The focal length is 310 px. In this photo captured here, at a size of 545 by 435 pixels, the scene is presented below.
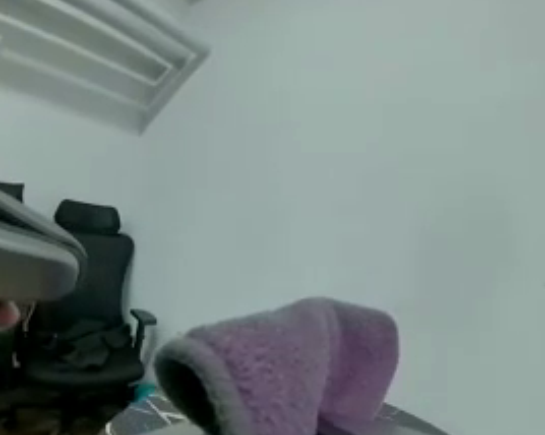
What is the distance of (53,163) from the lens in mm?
1458

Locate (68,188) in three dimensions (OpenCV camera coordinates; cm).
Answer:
(-111.1, -18.7, 151.6)

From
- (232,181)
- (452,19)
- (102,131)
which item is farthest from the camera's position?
(102,131)

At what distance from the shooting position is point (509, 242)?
0.669 m

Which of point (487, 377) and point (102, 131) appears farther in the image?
point (102, 131)

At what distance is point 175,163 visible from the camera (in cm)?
154.7

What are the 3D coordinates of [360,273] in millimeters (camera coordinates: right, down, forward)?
(266, 164, 886)

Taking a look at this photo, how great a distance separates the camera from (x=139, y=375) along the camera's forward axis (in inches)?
46.25

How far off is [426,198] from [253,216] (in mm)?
622

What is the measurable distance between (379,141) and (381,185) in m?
0.146

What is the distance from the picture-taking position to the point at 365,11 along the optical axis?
1035 millimetres

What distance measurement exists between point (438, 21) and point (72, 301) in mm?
1923

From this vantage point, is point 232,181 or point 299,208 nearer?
point 299,208

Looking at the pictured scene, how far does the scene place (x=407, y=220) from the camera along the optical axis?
839 mm

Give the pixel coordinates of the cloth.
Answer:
(287, 368)

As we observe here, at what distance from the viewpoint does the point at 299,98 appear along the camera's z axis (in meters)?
1.141

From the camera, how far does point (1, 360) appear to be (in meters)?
0.876

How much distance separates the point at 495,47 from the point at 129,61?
183.4 cm
